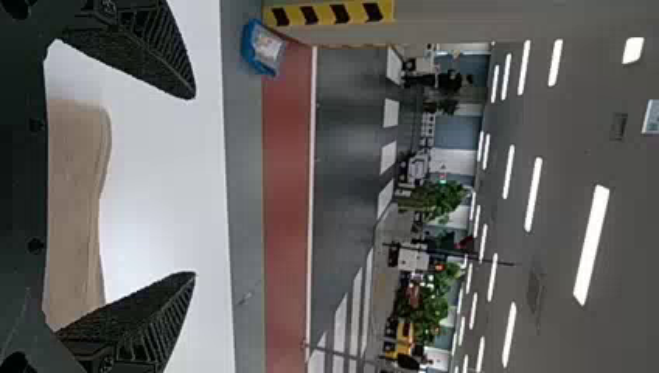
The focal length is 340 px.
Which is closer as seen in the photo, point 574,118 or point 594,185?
point 594,185

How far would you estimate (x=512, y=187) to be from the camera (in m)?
7.53

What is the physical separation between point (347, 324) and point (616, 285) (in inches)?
134.72

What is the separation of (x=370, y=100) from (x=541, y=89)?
3272 millimetres

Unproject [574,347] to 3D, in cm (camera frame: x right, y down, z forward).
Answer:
(267.4, 177.6, 364.1)

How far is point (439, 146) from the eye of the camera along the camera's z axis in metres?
13.71

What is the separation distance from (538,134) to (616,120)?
2.90 m

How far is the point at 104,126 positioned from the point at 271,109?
6.789 ft

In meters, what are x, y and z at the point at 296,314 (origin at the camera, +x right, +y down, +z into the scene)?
(-0.318, 1.227, 3.177)

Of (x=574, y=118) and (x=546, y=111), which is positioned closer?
(x=574, y=118)

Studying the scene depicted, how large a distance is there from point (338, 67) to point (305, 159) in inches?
49.51

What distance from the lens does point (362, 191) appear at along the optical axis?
5327mm

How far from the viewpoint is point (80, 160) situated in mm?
309

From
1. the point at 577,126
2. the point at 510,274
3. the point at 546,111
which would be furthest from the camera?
the point at 510,274

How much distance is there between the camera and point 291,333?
3112 mm

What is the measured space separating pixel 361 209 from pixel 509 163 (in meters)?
4.65

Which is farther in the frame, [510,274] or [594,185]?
[510,274]

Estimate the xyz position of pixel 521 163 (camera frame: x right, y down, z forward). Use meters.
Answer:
(3.965, -0.438, 6.919)

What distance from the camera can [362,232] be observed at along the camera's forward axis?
5.61 meters

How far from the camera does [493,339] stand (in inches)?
287.37

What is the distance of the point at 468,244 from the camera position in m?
6.47

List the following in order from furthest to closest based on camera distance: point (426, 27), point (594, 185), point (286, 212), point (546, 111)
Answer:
point (546, 111), point (594, 185), point (286, 212), point (426, 27)

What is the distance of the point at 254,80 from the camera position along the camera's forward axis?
2.09 m
